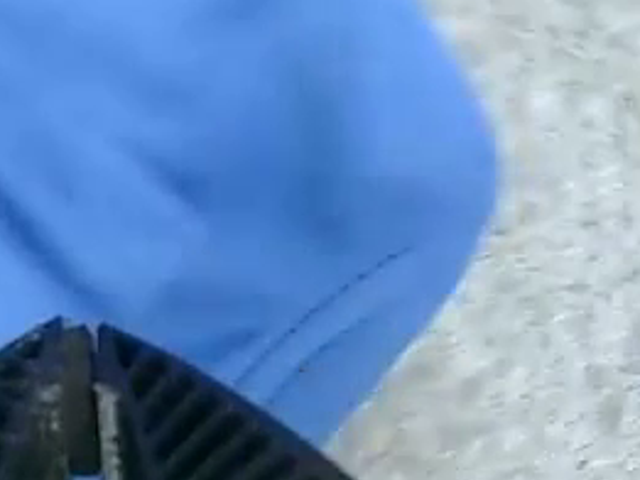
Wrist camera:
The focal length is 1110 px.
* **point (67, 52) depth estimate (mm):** 149
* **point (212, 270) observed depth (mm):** 165
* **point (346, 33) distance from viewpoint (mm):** 167
